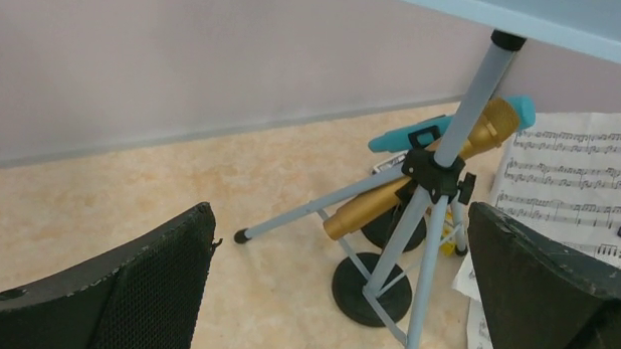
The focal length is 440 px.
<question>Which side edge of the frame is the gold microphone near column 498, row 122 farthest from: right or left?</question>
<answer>left</answer>
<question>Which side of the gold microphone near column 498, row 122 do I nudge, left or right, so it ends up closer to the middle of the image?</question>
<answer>right</answer>
